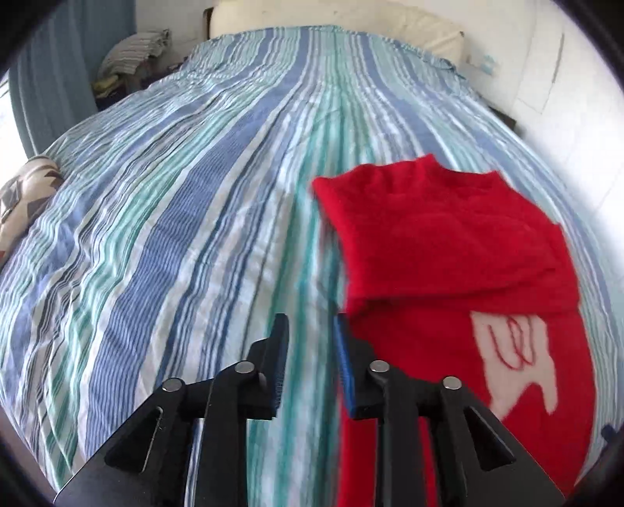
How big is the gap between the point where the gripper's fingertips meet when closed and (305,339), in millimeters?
33

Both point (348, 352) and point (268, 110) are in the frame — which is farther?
point (268, 110)

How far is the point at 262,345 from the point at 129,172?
34.6 centimetres

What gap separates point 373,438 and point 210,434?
0.117m

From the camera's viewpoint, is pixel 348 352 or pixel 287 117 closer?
pixel 348 352

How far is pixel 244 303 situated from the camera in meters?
0.170

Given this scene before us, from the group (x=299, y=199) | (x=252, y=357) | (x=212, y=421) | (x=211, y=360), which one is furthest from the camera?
(x=299, y=199)

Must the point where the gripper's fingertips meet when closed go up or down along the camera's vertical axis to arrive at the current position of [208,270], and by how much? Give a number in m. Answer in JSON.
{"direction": "up", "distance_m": 0.026}

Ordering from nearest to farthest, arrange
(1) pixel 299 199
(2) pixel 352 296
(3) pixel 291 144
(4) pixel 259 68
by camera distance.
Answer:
(2) pixel 352 296
(1) pixel 299 199
(3) pixel 291 144
(4) pixel 259 68

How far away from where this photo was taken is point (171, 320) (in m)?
0.156

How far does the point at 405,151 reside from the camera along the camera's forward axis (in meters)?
0.312

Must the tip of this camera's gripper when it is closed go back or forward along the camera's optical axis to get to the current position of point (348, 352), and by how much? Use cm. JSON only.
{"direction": "back", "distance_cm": 4.2}

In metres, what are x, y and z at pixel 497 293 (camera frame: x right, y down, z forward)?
(0.177, 0.032, 0.173)

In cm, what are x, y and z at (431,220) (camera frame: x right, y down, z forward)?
(12.5, -4.0, 22.0)

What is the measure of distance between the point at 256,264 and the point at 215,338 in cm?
6.7

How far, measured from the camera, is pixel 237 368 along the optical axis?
0.248 feet

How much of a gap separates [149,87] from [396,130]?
3.992ft

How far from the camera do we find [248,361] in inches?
3.21

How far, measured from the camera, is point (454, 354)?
0.483 ft

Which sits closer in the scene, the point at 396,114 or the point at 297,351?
the point at 297,351

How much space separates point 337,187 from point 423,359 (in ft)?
0.577

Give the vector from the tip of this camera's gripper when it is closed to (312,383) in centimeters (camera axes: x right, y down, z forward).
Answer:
(0.3, 4.5, 1.0)

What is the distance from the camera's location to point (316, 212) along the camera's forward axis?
0.741 feet

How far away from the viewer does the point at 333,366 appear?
14.8 centimetres

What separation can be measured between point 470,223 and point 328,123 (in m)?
0.272

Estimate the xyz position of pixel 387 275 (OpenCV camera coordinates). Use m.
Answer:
(0.061, 0.012, 0.178)

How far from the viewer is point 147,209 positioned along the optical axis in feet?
0.725
